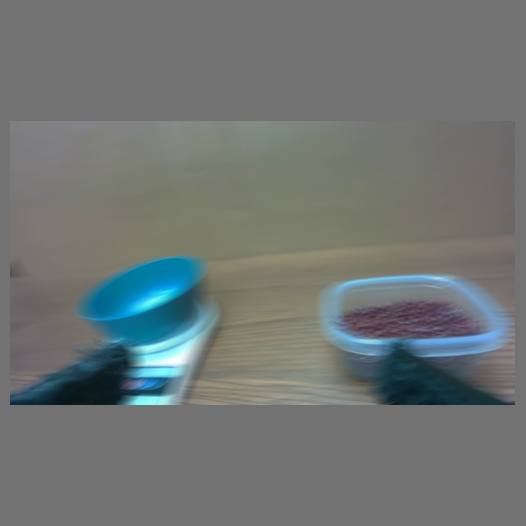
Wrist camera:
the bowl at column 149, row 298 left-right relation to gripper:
Left
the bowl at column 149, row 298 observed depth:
444 mm
